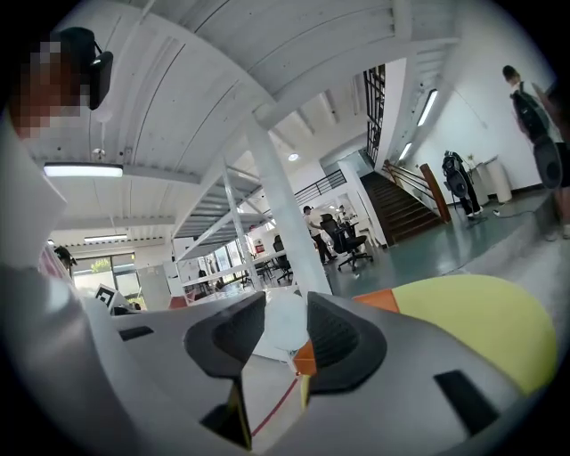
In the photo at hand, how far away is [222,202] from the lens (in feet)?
5.41

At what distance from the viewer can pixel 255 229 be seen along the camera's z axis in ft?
4.20

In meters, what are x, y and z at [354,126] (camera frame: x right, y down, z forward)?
(3.525, -5.239, 5.606)

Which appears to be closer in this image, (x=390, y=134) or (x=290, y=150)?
(x=390, y=134)

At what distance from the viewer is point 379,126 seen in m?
3.06

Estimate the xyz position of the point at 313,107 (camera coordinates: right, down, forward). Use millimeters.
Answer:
(1182, -5476, 4919)

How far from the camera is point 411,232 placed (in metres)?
2.23

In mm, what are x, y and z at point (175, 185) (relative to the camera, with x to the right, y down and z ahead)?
(-2332, -851, 2273)

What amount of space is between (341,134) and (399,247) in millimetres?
6591

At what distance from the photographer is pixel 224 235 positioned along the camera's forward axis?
5.222 feet

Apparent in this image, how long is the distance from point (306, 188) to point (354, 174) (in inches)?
181.49

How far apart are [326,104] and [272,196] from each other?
649.2 centimetres

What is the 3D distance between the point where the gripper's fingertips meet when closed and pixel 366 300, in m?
0.42

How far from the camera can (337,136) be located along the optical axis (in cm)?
612.0

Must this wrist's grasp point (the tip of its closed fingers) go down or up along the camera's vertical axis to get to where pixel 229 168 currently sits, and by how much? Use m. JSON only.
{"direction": "up", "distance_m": 0.602}

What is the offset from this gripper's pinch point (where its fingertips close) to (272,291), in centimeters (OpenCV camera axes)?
(-17.0, 70.7, 135.6)

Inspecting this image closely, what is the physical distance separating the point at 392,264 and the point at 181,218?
468.1 cm

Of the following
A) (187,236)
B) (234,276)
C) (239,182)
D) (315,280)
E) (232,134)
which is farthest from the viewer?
(234,276)

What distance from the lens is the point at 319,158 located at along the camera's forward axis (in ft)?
22.17

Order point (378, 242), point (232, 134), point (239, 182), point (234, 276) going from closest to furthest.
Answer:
point (239, 182) < point (232, 134) < point (378, 242) < point (234, 276)

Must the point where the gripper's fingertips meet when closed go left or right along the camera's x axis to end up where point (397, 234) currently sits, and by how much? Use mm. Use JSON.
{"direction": "right", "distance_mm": 2365}

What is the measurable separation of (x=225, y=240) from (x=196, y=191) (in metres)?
1.54

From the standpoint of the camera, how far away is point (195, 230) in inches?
82.99

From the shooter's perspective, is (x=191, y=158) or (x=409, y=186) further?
(x=409, y=186)

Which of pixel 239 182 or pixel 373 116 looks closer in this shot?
pixel 239 182

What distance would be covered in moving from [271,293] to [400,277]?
151.5 centimetres

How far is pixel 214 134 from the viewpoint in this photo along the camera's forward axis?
161.8 cm
